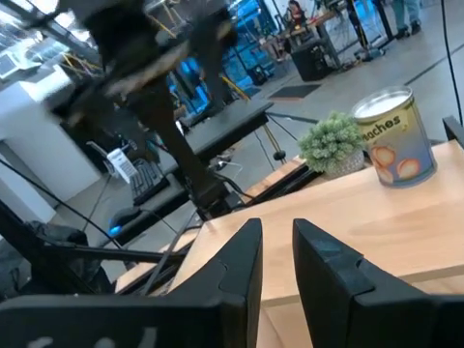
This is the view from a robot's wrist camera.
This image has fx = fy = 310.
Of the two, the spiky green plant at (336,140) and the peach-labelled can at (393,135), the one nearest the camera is the peach-labelled can.
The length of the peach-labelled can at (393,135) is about 11 centimeters.
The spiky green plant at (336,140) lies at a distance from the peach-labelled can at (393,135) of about 33 centimeters.
